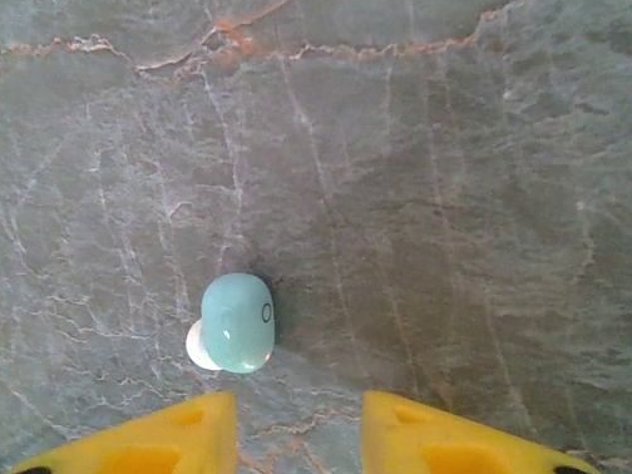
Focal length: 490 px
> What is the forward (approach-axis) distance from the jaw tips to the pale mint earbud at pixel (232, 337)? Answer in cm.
1.2
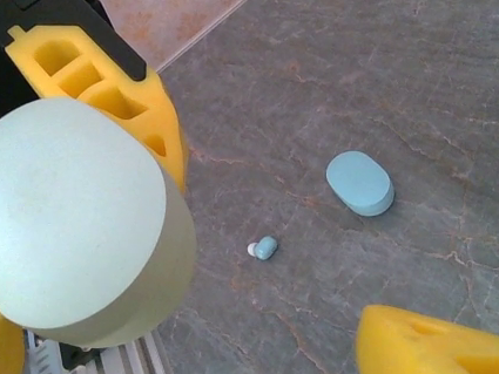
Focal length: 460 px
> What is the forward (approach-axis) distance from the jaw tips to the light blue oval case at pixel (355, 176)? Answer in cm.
26.4
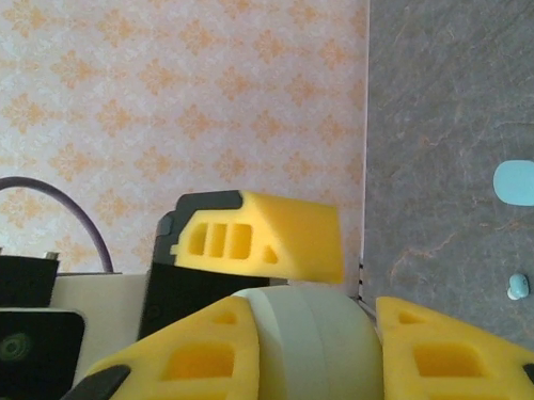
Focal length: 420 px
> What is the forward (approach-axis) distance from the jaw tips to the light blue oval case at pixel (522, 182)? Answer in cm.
25.2
